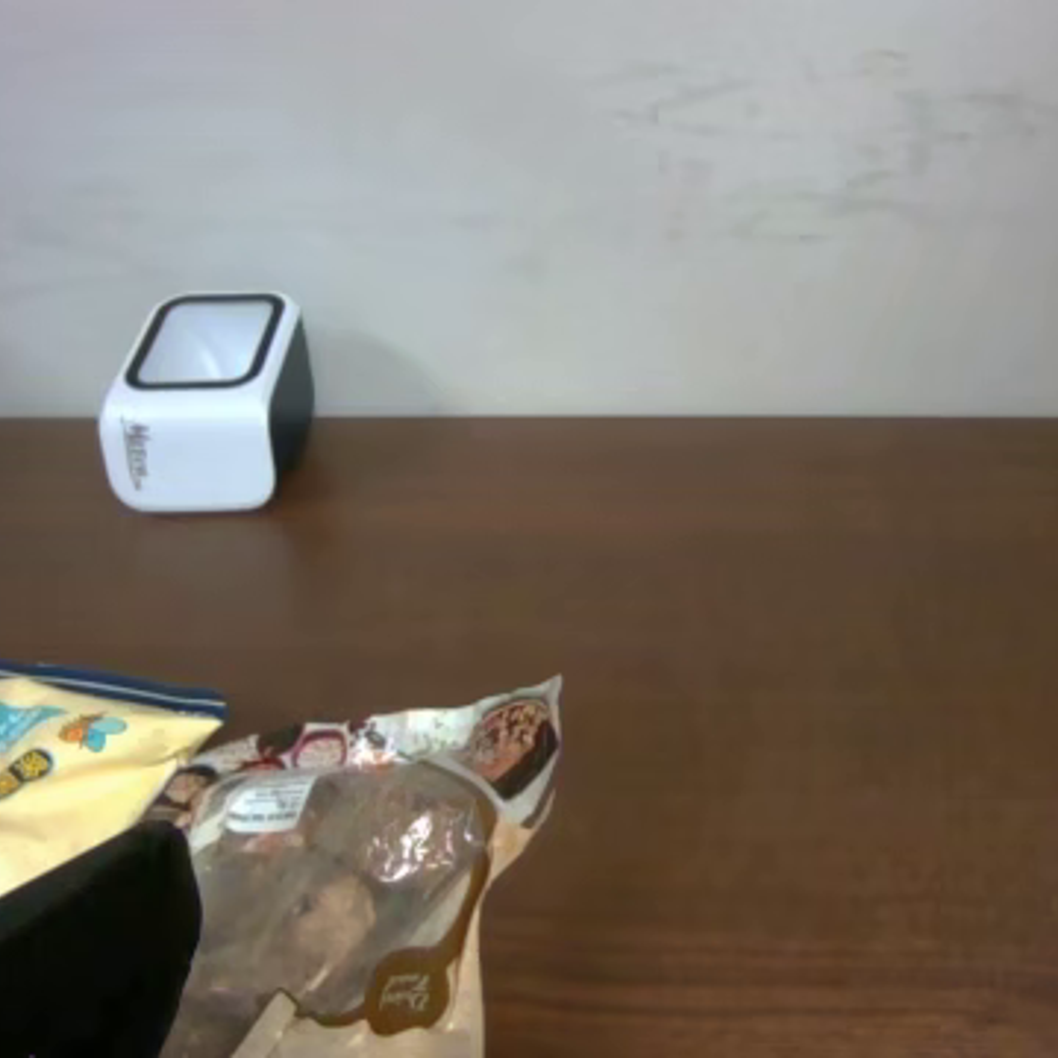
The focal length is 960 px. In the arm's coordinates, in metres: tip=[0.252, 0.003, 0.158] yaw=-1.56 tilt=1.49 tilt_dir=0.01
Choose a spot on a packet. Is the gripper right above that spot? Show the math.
Packet: at (1, 762)
Going straight down, the gripper lands: below the image
Offset right in the image ≈ -0.207 m
Offset up in the image ≈ 0.157 m
Image right, in the arm's axes = (cos(yaw), sin(yaw)) = (cos(-1.56), sin(-1.56)) = (0.011, -1.000)
Image up, in the arm's axes = (-sin(yaw), cos(yaw)) = (1.000, 0.011)
Move = offset right × image right + offset up × image up = -0.207 × (0.011, -1.000) + 0.157 × (1.000, 0.011) = (0.155, 0.209) m
Target = tip + move = (0.252, 0.003) + (0.155, 0.209) = (0.407, 0.212) m
Length of the move = √(0.155² + 0.209²) = 0.260 m
Lined up (within 0.02 m)? 0.260 ≥ 0.02, so no
